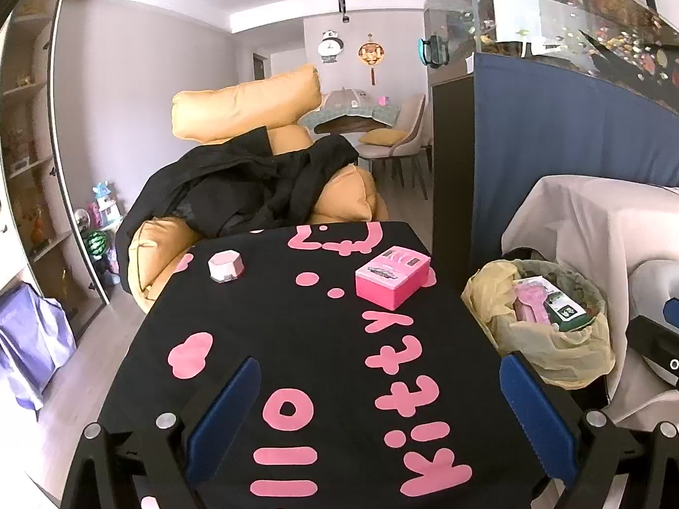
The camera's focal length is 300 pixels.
Find the yellow bag. Give the pixel, then the depth in inches.
Answer:
[544, 326], 14.3in
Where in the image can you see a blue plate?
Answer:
I don't see any blue plate in this image.
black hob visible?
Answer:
no
Where in the image do you see a black table, and how far from the camera (in inches)?
Answer:
[284, 345], 14.8in
Where in the image do you see a blue fish-tank cabinet, and how far from the camera (in inches)?
Answer:
[568, 159], 22.8in
